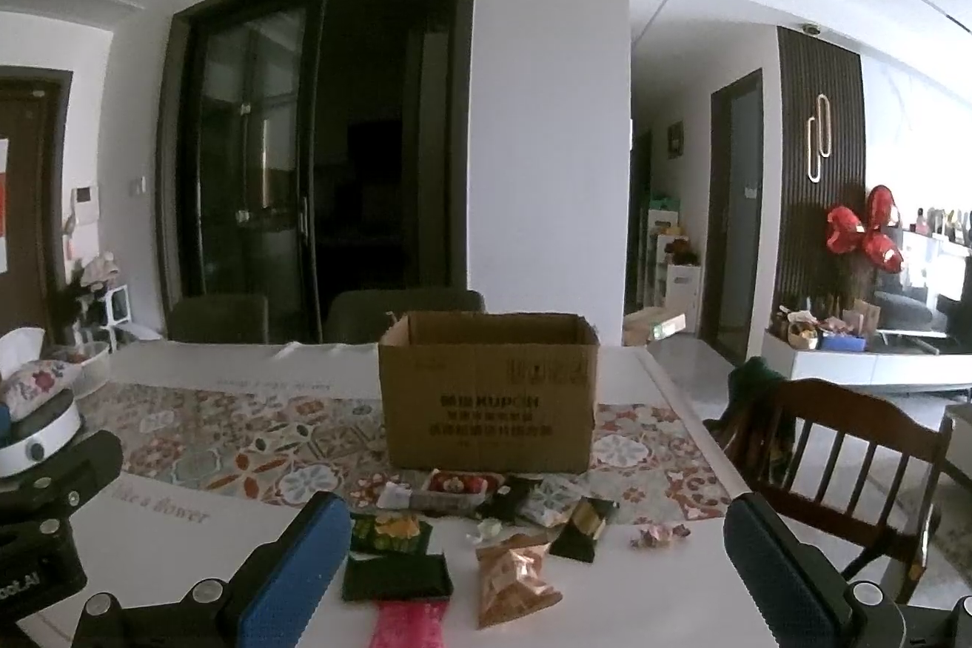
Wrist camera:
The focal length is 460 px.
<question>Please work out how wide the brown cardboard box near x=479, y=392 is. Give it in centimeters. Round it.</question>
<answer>23 cm</answer>
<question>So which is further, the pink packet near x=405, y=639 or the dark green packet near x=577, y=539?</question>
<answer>the dark green packet</answer>
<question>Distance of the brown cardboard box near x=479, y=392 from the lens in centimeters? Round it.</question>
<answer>47 cm</answer>
